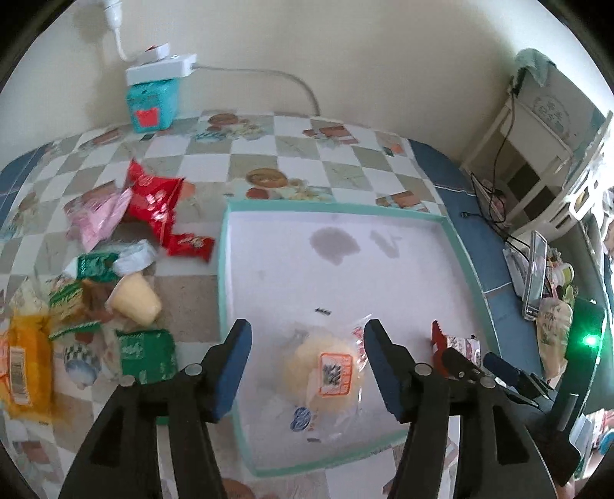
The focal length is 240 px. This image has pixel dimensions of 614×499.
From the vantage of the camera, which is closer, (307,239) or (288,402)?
(288,402)

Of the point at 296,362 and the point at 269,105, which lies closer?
the point at 296,362

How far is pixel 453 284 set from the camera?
27.3 cm

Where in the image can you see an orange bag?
[23,365]

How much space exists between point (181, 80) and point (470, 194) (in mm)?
642

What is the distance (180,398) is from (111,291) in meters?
0.181

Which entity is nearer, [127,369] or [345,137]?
[127,369]

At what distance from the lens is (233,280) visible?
0.672ft

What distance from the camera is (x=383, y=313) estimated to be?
226mm

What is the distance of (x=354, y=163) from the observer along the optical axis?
1.142 ft

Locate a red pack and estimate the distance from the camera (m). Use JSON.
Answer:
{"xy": [154, 200], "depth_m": 0.174}

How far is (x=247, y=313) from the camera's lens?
194mm

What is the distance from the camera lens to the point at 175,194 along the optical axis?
184mm

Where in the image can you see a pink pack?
(98, 217)

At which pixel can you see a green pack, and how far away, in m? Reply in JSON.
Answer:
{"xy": [146, 355], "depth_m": 0.134}

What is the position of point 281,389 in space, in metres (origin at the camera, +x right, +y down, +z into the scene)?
(-0.020, 0.100, 0.170)

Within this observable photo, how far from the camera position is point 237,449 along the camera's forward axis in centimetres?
13.7

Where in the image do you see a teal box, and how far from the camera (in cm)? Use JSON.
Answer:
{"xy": [154, 102], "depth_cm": 24.1}

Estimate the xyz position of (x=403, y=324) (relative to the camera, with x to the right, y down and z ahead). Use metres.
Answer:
(0.101, 0.063, 0.226)

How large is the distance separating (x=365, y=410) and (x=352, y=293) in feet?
0.373

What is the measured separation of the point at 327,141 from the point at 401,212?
190mm

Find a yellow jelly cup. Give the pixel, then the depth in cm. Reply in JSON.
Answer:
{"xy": [134, 299], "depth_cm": 14.6}

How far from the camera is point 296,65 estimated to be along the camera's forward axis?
12.03 inches
